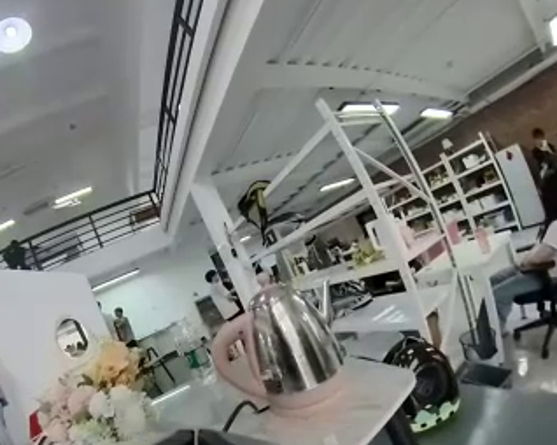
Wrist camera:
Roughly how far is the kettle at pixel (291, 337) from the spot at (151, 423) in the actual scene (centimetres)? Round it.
29

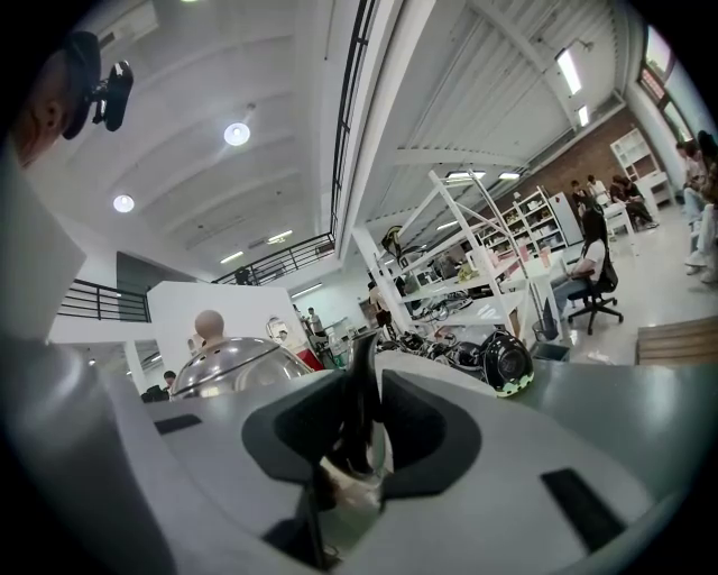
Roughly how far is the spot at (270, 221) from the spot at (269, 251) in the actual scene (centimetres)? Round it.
190

